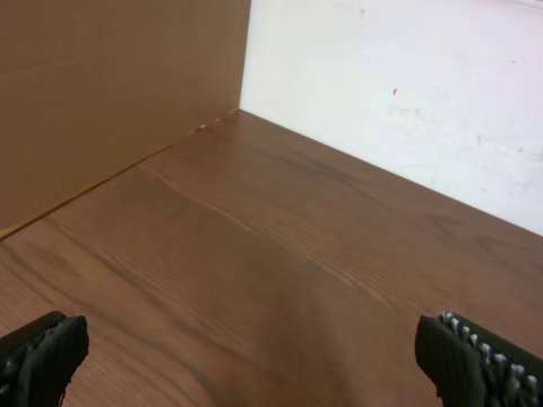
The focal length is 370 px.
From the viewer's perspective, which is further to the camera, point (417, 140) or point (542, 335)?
point (417, 140)

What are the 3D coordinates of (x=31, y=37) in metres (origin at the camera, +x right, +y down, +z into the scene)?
(-0.291, -0.200, 0.427)

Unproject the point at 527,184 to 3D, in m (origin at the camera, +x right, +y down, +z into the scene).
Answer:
(0.467, -0.034, 0.687)

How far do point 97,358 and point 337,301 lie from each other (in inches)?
12.41

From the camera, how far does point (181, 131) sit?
76.9cm

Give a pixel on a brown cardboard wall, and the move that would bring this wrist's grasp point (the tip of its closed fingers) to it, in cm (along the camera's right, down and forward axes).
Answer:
[60,102], offset (-29.0, -17.6, 40.3)

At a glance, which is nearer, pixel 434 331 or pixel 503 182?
pixel 434 331

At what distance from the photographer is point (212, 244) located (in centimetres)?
56.7

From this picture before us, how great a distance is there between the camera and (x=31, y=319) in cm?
42.8

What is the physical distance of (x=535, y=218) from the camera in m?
0.708

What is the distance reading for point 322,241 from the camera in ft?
2.007

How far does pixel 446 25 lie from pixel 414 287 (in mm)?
441

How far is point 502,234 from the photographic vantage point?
69.8 centimetres

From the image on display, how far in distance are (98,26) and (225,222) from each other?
0.342m

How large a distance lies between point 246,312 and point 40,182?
35.9 cm

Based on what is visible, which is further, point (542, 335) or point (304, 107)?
point (304, 107)

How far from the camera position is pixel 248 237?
1.942ft

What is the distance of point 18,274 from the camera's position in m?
0.472

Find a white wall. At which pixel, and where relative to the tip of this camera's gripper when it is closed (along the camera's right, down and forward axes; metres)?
[433,92], offset (0.304, -0.240, 0.595)
